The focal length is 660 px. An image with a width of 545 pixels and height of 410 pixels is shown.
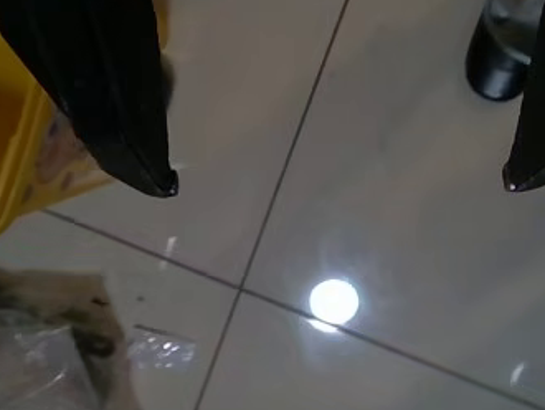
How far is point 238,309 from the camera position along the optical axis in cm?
73.6

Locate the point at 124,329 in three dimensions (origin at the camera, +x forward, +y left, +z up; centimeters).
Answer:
(76.1, 17.4, -14.7)

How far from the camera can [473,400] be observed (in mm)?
704

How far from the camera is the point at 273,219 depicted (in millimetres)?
716

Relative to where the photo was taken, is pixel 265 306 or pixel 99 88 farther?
pixel 265 306

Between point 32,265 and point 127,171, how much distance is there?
2.364ft

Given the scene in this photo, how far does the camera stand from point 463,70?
2.168 feet

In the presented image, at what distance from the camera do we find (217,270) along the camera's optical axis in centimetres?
73.5

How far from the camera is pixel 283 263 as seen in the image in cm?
72.1

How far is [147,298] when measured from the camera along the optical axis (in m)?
0.752

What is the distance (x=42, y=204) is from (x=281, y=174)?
0.256 m

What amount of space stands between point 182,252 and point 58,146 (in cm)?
25.0

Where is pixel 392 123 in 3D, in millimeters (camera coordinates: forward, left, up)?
(680, -124, 84)

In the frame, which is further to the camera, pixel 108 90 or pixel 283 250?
pixel 283 250

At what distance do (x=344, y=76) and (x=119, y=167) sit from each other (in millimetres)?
603

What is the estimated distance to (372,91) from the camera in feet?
2.229

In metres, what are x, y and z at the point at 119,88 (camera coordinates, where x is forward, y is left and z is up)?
(0.084, 0.019, 0.014)

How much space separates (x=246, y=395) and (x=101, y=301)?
20.2cm

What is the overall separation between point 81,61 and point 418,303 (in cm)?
66.1

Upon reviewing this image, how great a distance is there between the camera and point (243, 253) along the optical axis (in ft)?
2.386

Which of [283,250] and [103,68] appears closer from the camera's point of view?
[103,68]
